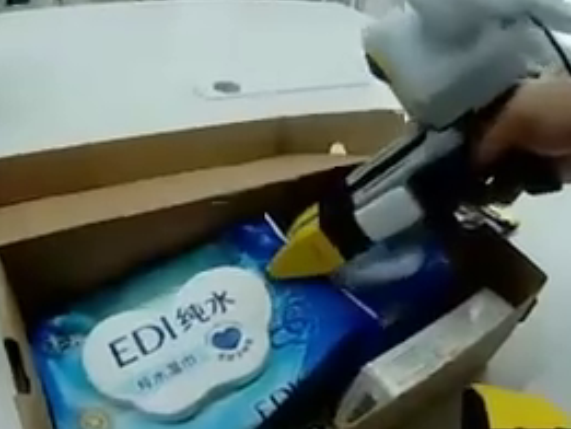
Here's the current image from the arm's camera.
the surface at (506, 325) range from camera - 25.8 cm.
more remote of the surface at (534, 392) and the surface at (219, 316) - The surface at (534, 392).
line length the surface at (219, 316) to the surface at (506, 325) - 17.4 cm.
